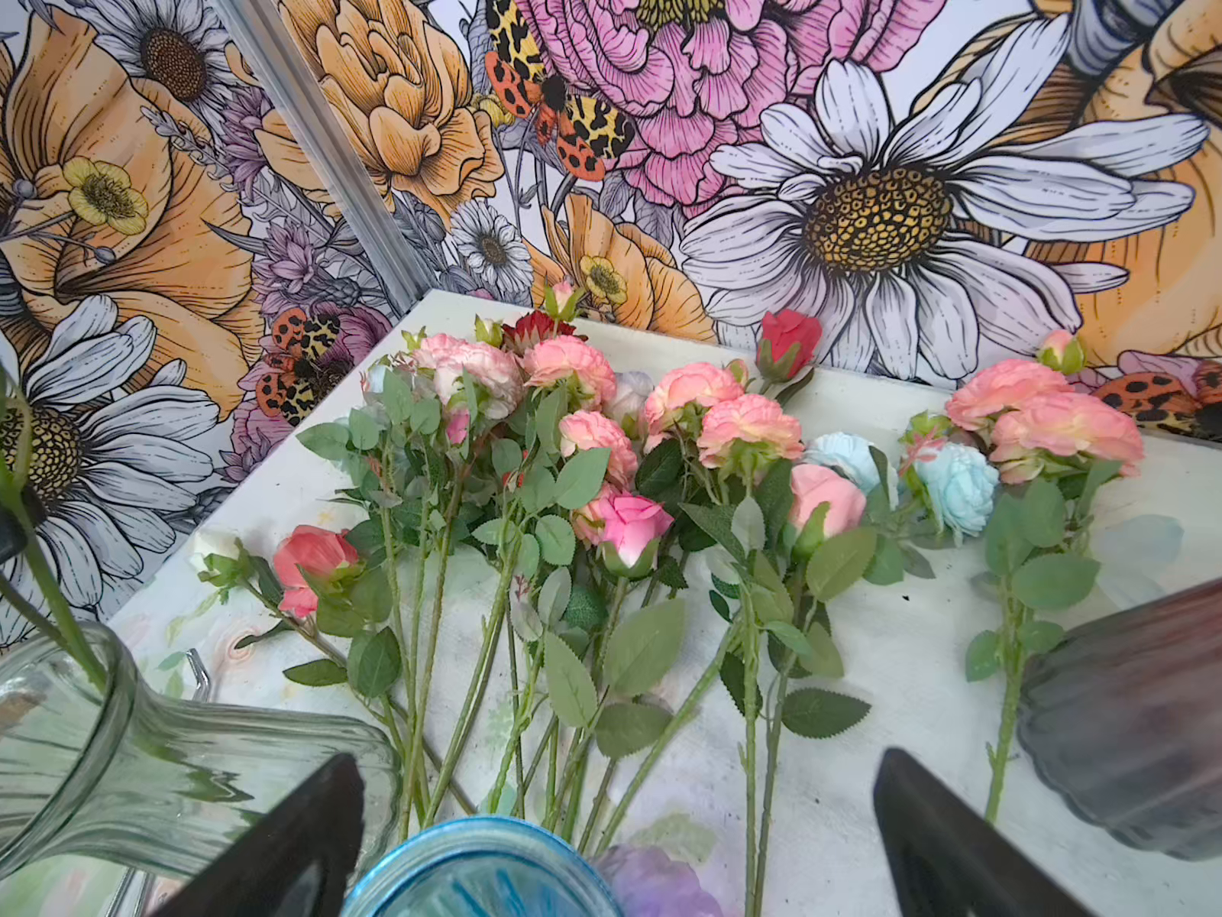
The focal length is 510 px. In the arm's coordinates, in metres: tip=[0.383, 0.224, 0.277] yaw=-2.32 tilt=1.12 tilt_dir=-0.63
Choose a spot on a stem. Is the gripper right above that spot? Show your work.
Stem: at (656, 753)
Going straight down, the gripper lands at: (726, 857)
Error right in the picture ≈ -0.038 m
Error up in the picture ≈ 0.053 m
Picture right, in the arm's axes = (cos(yaw), sin(yaw)) = (cos(-2.32), sin(-2.32)) = (-0.681, -0.732)
Picture up, in the arm's axes = (-sin(yaw), cos(yaw)) = (0.732, -0.681)
Move = error right × picture right + error up × picture up = -0.038 × (-0.681, -0.732) + 0.053 × (0.732, -0.681) = (0.065, -0.008) m
New position = tip + move = (0.383, 0.224) + (0.065, -0.008) = (0.448, 0.216) m
Length of the move = √(0.065² + (-0.008)²) = 0.065 m
Lined up (within 0.02 m)? 0.065 ≥ 0.02, so no
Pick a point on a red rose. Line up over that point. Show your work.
Red rose: at (789, 329)
Going straight down, the gripper lands at: (726, 857)
Error right in the picture ≈ 0.105 m
Error up in the picture ≈ 0.366 m
Picture right, in the arm's axes = (cos(yaw), sin(yaw)) = (cos(-2.32), sin(-2.32)) = (-0.681, -0.732)
Picture up, in the arm's axes = (-sin(yaw), cos(yaw)) = (0.732, -0.681)
Move = error right × picture right + error up × picture up = 0.105 × (-0.681, -0.732) + 0.366 × (0.732, -0.681) = (0.196, -0.326) m
New position = tip + move = (0.383, 0.224) + (0.196, -0.326) = (0.579, -0.102) m
Length of the move = √(0.196² + (-0.326)²) = 0.380 m
Lined up before moving (within 0.02 m)? 0.380 ≥ 0.02, so no
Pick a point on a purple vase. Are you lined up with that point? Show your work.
Purple vase: at (1191, 708)
Going straight down, the gripper lands at: (726, 857)
Error right in the picture ≈ 0.192 m
Error up in the picture ≈ 0.038 m
Picture right, in the arm's axes = (cos(yaw), sin(yaw)) = (cos(-2.32), sin(-2.32)) = (-0.681, -0.732)
Picture up, in the arm's axes = (-sin(yaw), cos(yaw)) = (0.732, -0.681)
Move = error right × picture right + error up × picture up = 0.192 × (-0.681, -0.732) + 0.038 × (0.732, -0.681) = (-0.103, -0.166) m
New position = tip + move = (0.383, 0.224) + (-0.103, -0.166) = (0.280, 0.058) m
Length of the move = √((-0.103)² + (-0.166)²) = 0.195 m
Lined up (within 0.02 m)? 0.195 ≥ 0.02, so no
